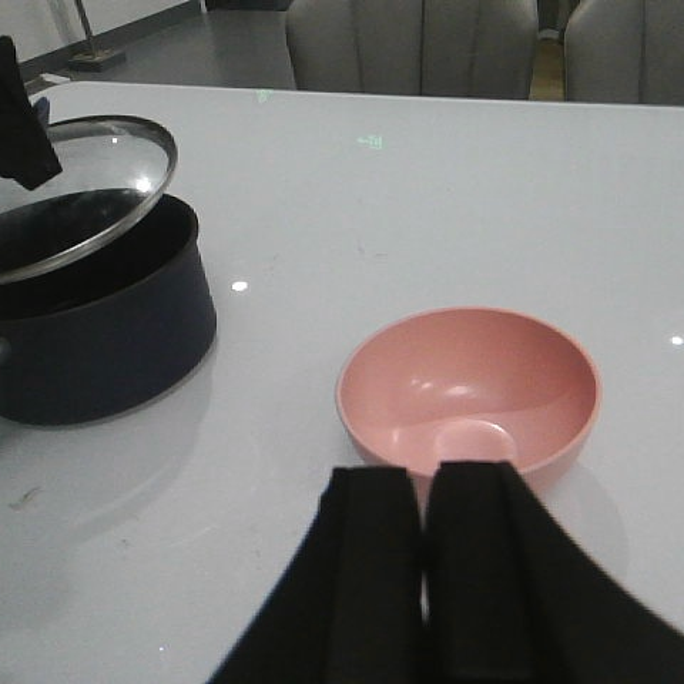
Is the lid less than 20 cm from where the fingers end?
no
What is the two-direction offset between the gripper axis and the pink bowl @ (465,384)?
2.9 cm to the right; 10.6 cm down
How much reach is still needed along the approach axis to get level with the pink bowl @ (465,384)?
27.7 cm
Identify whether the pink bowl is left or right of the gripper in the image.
right
